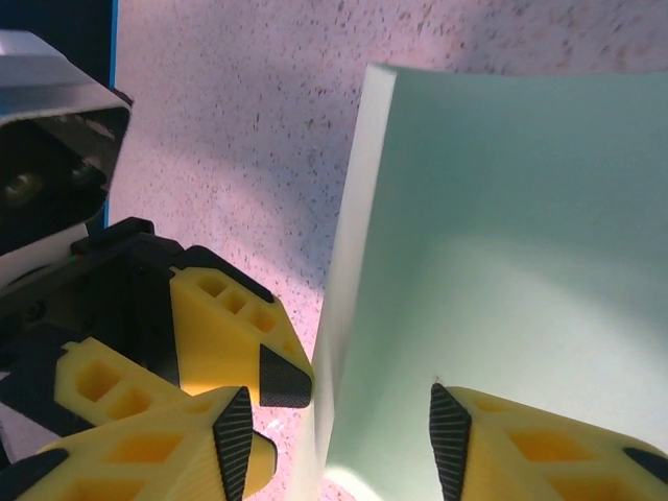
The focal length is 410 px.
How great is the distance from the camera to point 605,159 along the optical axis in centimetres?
11.1

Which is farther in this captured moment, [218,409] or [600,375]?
[600,375]

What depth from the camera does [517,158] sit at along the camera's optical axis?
0.129m

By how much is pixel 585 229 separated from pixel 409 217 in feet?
0.204

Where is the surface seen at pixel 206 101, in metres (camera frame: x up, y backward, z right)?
(0.118, -0.313, -0.099)

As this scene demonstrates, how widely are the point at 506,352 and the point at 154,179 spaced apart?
38.4cm

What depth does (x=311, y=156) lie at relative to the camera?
8.37 inches

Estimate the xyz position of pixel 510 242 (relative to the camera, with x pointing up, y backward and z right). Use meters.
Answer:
(0.004, -0.132, 0.057)

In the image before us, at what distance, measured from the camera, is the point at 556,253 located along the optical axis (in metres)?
0.121

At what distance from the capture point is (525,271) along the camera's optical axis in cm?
12.9

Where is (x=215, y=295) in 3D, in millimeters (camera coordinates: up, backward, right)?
(-16, -154, -45)

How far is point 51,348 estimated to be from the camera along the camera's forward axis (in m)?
0.108

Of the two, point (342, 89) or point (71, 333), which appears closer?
point (71, 333)

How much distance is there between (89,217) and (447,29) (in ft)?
0.468

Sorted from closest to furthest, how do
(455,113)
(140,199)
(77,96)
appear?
(77,96), (455,113), (140,199)

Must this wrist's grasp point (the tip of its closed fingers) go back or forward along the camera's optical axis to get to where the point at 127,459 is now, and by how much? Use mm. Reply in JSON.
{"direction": "back", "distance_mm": 25}

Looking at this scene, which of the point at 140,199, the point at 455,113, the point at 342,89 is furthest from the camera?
the point at 140,199

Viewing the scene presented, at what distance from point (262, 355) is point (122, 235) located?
76mm

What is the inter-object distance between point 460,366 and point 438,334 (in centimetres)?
1.4

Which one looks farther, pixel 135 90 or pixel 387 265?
pixel 135 90

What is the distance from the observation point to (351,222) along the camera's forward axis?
188 mm

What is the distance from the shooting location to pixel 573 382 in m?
0.119

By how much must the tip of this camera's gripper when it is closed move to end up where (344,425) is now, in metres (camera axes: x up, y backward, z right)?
(-0.048, -0.105, 0.003)

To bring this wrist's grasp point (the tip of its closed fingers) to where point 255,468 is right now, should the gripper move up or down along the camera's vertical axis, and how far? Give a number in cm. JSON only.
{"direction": "down", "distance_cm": 2.4}

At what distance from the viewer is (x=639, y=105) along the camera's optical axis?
4.15 inches

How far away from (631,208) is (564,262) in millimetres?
22

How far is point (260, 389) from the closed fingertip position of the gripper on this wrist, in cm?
6.3
